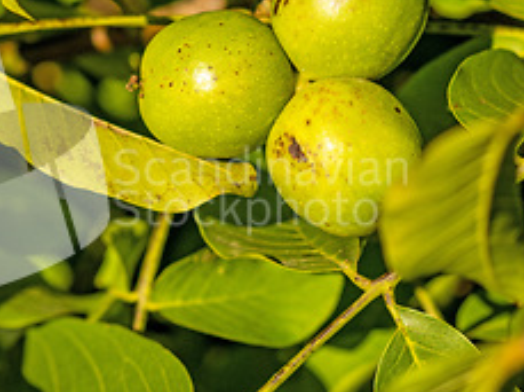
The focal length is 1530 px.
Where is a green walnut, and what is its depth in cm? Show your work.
Pixel: (213, 83)
Edge pixels: (143, 115), (284, 53)
Apparent size = sqrt((284 - 143)^2 + (115 - 53)^2) = 154 px
True size: about 4.2 cm
Distance from the camera = focal length * true size / apparent size = 1530 * 4.2 / 154 = 41.7 cm
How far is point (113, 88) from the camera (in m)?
0.54
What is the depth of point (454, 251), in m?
0.35
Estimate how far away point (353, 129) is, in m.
0.40
